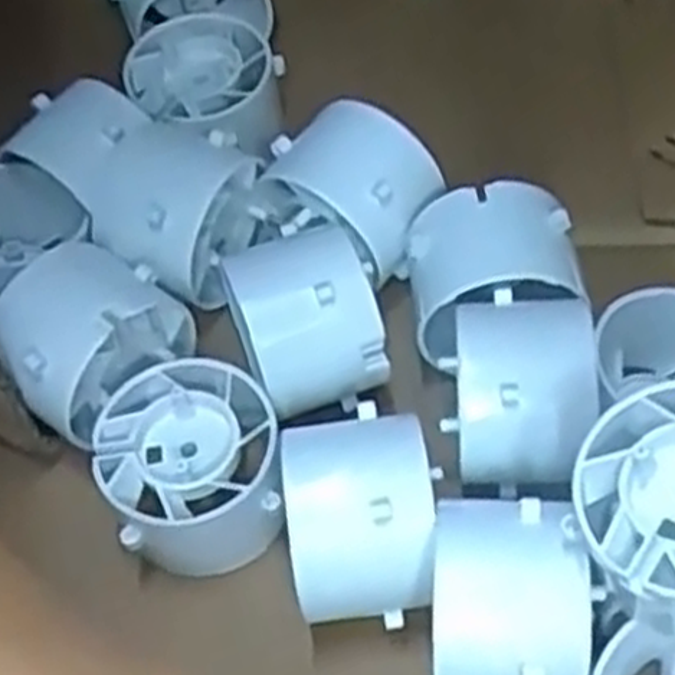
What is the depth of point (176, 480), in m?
0.290
